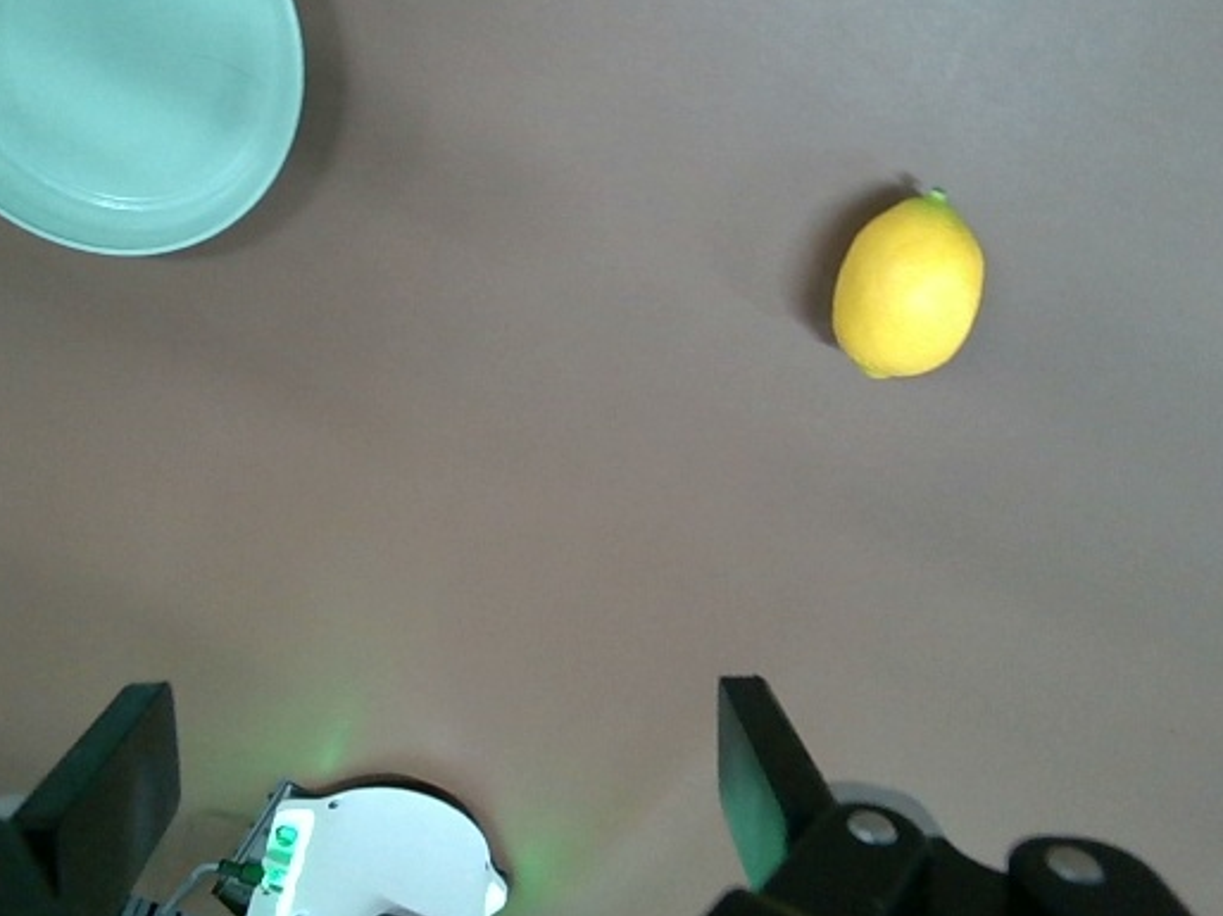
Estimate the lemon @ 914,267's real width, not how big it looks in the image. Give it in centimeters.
roughly 7.3 centimeters
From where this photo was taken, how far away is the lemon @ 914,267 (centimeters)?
roughly 41.0 centimeters
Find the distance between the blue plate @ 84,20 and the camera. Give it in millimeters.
roughly 429 millimeters
